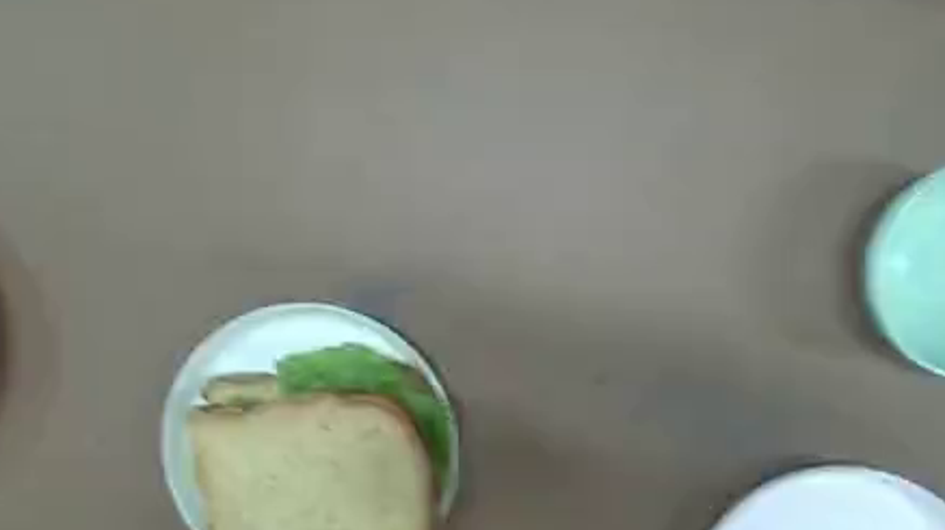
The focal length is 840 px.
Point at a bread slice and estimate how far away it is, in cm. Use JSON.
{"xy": [314, 483], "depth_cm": 48.1}
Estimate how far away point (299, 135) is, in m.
0.520
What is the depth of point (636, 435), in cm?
52.7
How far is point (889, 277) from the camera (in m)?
0.495
